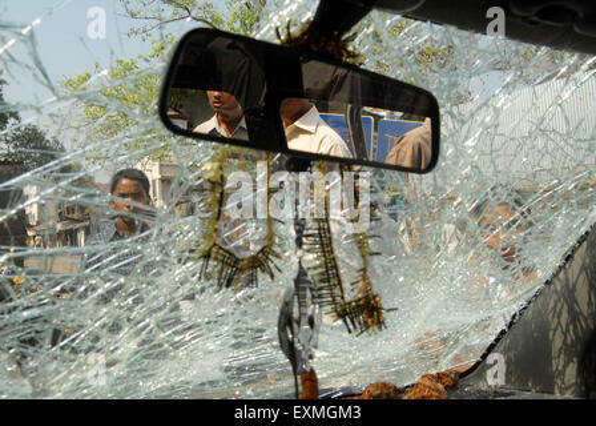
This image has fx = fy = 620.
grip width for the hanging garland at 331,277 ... 6.4 centimetres
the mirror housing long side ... 23.4 centimetres
